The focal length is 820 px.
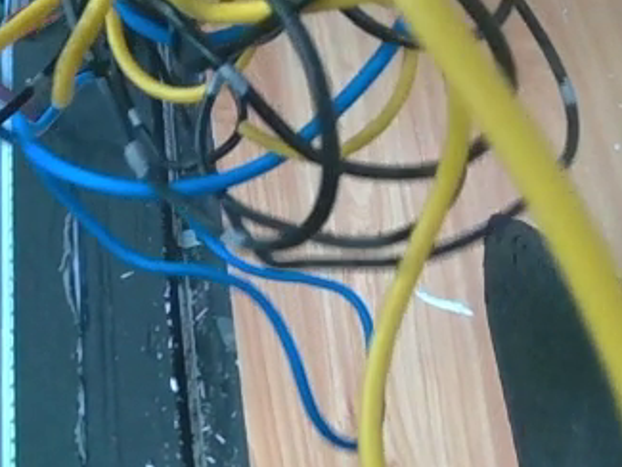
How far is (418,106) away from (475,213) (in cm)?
6.2

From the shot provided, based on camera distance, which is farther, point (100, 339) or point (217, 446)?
point (100, 339)

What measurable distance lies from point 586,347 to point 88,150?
440 millimetres

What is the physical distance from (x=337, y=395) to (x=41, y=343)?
0.642 ft

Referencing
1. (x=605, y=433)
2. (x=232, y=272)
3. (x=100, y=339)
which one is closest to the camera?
(x=605, y=433)

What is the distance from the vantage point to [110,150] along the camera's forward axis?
494 millimetres

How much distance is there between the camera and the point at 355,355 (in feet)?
1.303

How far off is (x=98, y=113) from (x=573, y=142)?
0.289m

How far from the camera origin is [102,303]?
1.552ft

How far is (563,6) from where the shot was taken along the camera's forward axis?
378 millimetres

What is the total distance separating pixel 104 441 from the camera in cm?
45.5

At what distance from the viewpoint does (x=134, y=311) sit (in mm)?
463

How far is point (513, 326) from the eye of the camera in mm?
134

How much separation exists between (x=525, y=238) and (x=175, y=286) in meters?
0.349

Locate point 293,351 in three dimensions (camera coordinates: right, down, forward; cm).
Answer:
(-0.9, 5.7, 41.0)

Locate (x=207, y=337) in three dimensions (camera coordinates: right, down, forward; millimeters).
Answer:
(-56, 55, 443)

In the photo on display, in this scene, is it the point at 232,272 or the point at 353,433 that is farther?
the point at 232,272

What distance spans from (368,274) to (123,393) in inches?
6.14

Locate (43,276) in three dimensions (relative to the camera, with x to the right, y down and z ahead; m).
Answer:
(-0.164, 0.026, 0.498)

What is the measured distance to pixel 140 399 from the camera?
17.69 inches

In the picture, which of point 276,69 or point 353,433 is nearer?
point 353,433

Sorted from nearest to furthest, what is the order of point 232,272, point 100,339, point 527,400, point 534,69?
point 527,400, point 534,69, point 232,272, point 100,339

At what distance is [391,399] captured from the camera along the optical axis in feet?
1.260
